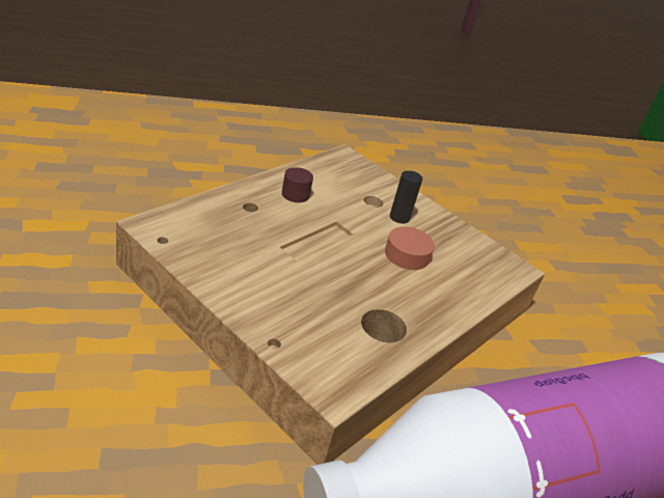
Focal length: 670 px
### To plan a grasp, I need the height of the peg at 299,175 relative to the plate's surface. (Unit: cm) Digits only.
1.5

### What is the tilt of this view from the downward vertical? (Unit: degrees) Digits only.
53

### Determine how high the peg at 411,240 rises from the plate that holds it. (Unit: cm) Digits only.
1.1

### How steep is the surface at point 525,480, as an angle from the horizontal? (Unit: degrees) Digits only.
45

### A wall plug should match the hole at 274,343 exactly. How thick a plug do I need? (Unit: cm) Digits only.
0.7

